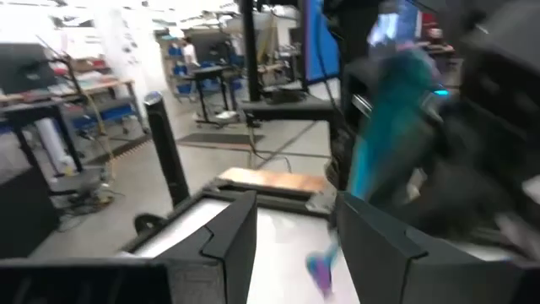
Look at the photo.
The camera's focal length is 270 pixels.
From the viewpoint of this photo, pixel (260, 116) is 100 centimetres away.
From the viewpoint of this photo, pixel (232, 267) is 6 centimetres away.
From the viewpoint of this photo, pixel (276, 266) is 45 centimetres away.
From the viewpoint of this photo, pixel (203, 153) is 369 centimetres away.
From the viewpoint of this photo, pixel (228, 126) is 474 centimetres away.
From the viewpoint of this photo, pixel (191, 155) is 364 centimetres away.
